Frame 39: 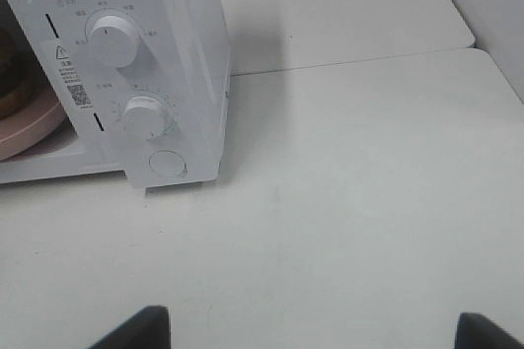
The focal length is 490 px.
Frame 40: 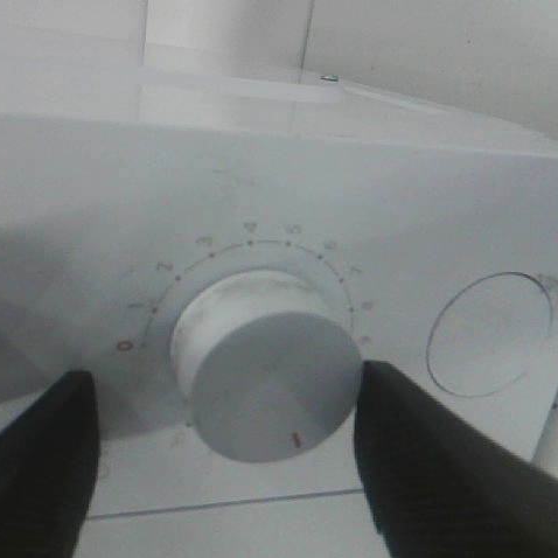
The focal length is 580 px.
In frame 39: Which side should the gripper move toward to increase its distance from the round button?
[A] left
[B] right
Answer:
[B] right
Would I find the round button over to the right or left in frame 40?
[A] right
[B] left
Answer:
[A] right
